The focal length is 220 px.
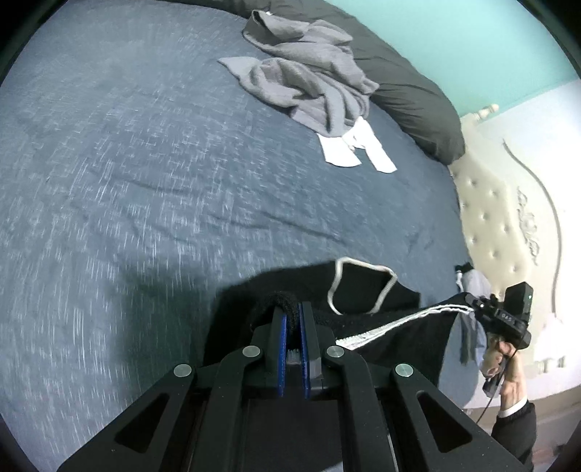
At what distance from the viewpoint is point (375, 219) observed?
43.4 centimetres

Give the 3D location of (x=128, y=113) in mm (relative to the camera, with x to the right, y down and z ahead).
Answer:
(-204, -163, 188)

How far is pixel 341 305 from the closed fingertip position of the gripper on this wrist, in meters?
0.190

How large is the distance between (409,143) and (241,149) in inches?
32.47

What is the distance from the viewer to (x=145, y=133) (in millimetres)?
200

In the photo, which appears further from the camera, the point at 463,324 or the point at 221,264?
the point at 463,324

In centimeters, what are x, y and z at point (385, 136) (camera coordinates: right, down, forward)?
(32.4, -35.9, 64.4)

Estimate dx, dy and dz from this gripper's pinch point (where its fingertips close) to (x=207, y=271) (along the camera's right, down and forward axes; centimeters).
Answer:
(-8.2, -0.6, 8.2)

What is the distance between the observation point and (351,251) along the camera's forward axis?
355 mm

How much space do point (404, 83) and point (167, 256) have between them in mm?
939

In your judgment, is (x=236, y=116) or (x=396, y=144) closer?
(x=236, y=116)

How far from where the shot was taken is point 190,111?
0.243 metres

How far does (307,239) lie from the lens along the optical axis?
0.304 meters

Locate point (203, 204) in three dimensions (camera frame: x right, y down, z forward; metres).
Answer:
(-0.094, -0.041, 0.227)

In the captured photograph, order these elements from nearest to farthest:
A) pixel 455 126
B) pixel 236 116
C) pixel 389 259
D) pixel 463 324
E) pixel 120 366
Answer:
1. pixel 120 366
2. pixel 236 116
3. pixel 389 259
4. pixel 463 324
5. pixel 455 126

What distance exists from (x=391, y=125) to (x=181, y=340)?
92.4 cm

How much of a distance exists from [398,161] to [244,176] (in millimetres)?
580

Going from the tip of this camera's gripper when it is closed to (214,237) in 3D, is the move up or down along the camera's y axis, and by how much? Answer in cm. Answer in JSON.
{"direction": "up", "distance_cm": 4.0}

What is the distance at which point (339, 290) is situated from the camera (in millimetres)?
300

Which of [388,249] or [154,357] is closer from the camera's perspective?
[154,357]

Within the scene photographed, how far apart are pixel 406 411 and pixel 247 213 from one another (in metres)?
0.243

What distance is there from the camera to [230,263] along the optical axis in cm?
23.0

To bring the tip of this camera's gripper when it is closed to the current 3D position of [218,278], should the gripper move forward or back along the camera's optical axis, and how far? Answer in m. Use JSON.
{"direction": "forward", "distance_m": 0.087}

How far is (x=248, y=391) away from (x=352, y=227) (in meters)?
0.345

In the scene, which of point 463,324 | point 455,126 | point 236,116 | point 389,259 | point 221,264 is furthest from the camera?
point 455,126

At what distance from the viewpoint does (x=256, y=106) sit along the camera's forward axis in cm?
31.6

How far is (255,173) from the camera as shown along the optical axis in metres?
0.281
